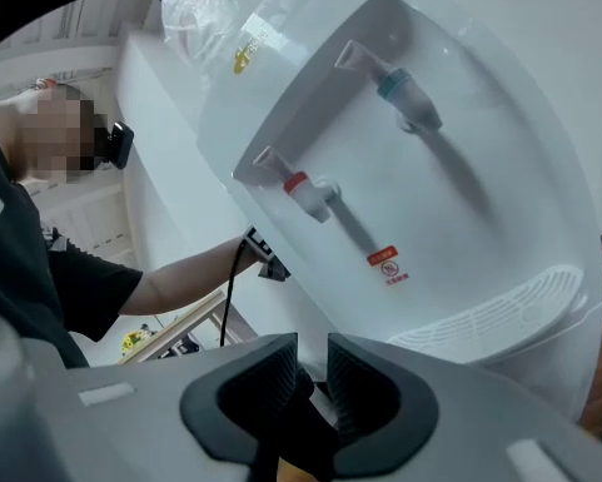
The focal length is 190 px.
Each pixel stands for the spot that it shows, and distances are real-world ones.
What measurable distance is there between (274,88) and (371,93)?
84 millimetres

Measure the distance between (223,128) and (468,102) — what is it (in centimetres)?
23.6

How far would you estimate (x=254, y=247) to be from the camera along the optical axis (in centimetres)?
31.9

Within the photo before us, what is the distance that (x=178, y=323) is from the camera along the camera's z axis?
91.2cm

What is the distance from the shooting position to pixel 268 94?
14.7cm

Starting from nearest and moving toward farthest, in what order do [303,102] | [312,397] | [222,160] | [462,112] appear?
[462,112] < [303,102] < [222,160] < [312,397]

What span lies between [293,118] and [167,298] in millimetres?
366

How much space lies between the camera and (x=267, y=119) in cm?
16.0

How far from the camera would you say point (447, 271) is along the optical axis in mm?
151

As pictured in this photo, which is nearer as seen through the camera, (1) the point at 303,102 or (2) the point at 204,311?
(1) the point at 303,102

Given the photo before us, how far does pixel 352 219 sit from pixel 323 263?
0.061 metres

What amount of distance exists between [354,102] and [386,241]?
0.440 feet

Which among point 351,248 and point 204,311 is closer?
point 351,248

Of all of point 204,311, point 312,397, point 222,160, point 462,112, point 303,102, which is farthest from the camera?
point 204,311

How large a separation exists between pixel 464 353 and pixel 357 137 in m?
0.220

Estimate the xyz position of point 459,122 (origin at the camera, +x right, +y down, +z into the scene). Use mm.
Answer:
(122, -95, 104)

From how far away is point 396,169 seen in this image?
0.148 metres

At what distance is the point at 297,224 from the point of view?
21.4cm

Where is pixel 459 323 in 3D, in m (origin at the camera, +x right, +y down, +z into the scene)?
(0.164, 0.086, 0.148)

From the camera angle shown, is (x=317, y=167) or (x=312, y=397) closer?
(x=317, y=167)

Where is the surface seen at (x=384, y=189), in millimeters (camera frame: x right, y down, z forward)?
(76, -48, 160)

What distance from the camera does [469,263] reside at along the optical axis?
136 mm

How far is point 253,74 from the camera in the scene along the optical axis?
0.146m
